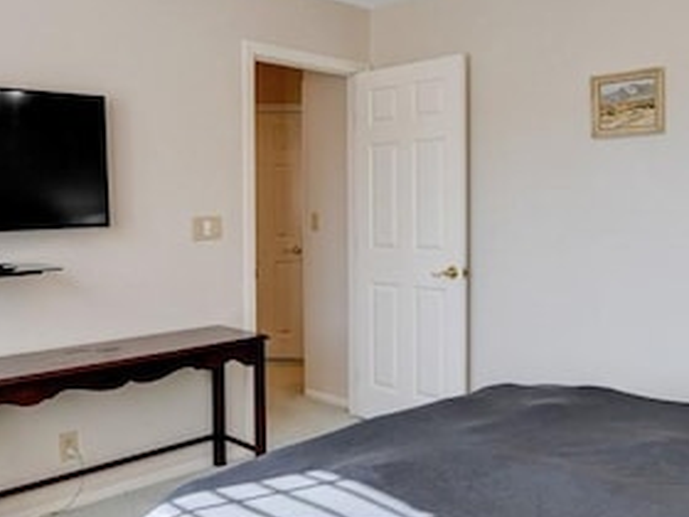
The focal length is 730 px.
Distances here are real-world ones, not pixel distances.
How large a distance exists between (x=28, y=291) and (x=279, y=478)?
186 cm

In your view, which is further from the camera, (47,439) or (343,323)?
(343,323)

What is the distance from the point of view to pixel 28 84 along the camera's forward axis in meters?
2.96

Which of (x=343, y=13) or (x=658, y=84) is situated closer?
(x=658, y=84)

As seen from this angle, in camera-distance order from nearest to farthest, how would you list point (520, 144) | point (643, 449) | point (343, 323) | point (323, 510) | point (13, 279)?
point (323, 510)
point (643, 449)
point (13, 279)
point (520, 144)
point (343, 323)

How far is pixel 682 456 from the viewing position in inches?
64.7

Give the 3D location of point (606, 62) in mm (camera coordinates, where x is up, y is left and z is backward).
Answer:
(893, -1194, -3213)

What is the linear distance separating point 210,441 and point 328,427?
2.67ft

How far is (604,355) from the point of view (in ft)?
10.8

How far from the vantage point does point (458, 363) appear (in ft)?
12.4

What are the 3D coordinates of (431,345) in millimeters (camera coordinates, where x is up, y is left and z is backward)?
(-461, -472, -3889)

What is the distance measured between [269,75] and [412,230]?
2.52m

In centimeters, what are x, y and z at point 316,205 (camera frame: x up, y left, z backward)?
(36, 18, -484)

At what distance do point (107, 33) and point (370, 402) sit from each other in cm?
243

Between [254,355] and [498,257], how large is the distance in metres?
1.32

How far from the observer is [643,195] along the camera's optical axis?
3.11 metres

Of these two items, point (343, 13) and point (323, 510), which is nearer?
point (323, 510)

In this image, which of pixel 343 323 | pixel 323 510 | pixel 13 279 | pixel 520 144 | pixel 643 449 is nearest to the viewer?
pixel 323 510

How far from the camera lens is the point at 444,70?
3.75 meters

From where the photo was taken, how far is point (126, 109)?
10.6 ft

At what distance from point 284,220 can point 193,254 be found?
109 inches

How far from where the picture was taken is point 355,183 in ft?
14.0

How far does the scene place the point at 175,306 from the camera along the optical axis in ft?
11.3
